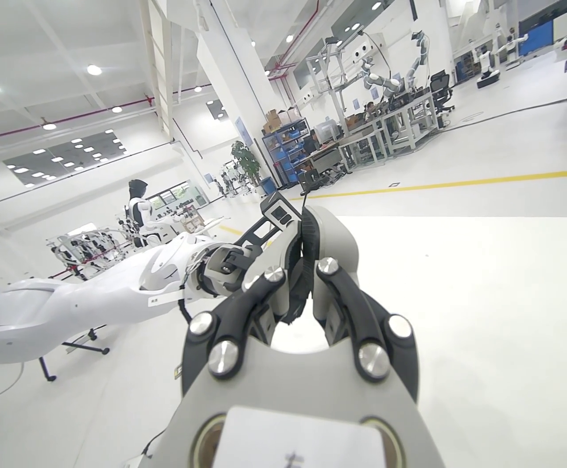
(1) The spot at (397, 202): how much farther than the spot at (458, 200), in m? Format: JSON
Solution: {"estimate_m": 0.44}
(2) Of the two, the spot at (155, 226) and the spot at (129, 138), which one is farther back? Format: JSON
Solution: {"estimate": "spot at (129, 138)"}
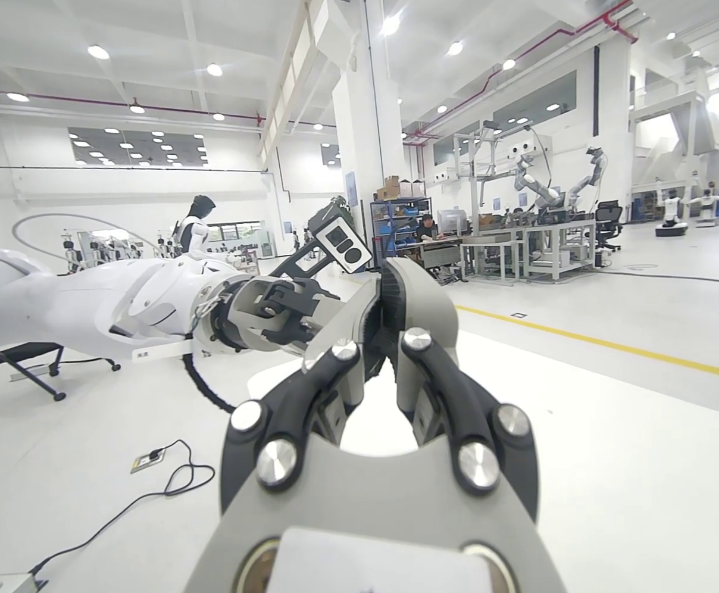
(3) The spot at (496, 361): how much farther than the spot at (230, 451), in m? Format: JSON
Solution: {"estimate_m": 0.54}
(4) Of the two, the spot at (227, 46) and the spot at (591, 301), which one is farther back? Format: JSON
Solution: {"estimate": "spot at (227, 46)"}
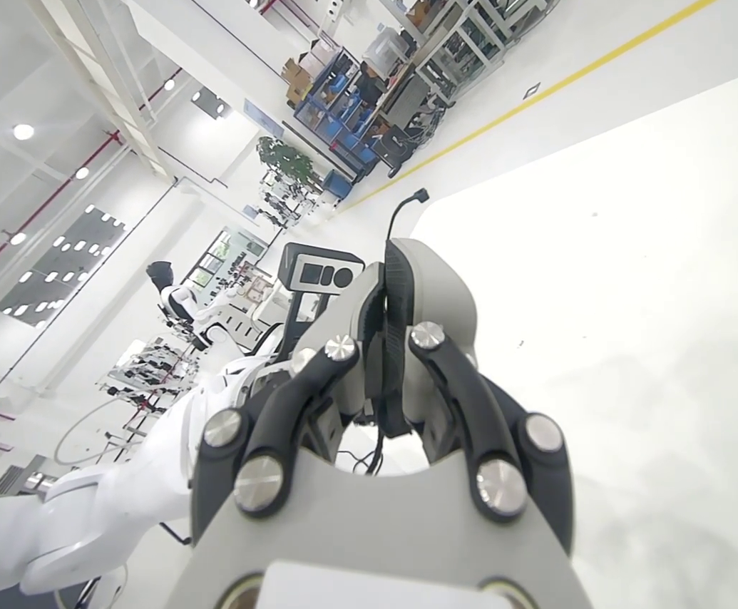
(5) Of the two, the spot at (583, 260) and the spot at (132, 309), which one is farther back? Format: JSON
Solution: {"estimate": "spot at (132, 309)"}
